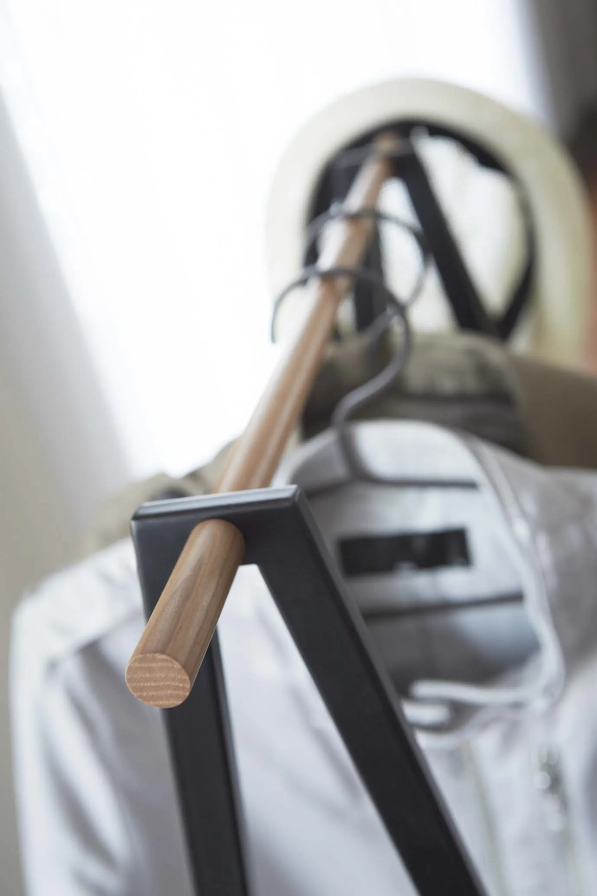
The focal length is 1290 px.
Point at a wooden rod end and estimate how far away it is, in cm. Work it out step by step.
Pixel: (157, 680)
Opposite edges: (127, 666), (188, 695)
Span in the image = √((188 - 127)² + (695 - 666)²) = 68 px
Actual span ≈ 3.0 cm
Distance = focal length × actual span / span in the image = 1290 × 3.0 / 68 = 56.9 cm
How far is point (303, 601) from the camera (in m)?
0.631
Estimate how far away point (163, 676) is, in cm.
57.2
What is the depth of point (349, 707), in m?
0.647
